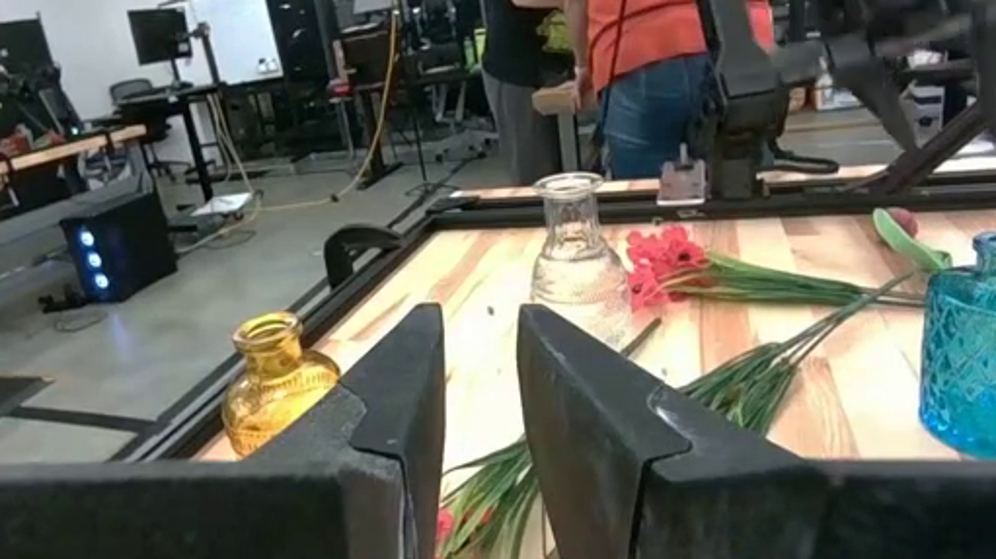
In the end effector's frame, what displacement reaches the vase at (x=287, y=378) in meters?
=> 0.079 meters to the left, 0.128 meters down and 0.180 meters forward in the hand's frame.
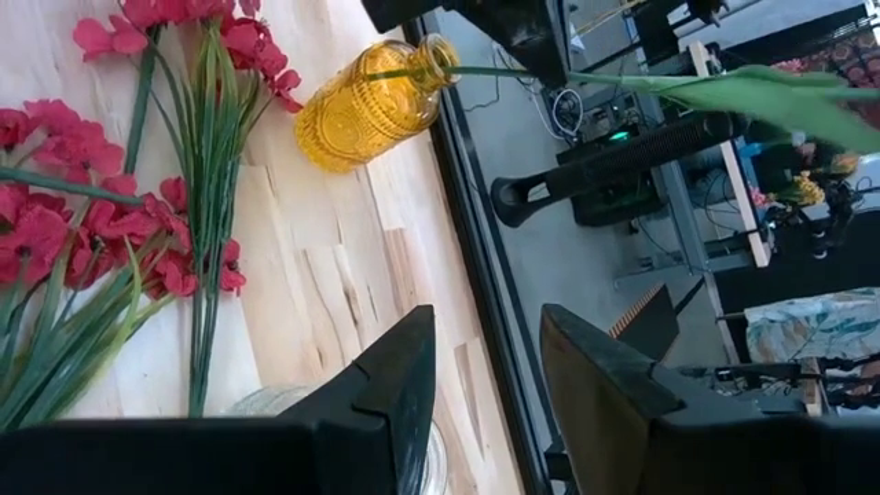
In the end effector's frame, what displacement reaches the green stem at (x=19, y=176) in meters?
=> 0.201 meters to the left, 0.018 meters up and 0.099 meters forward in the hand's frame.
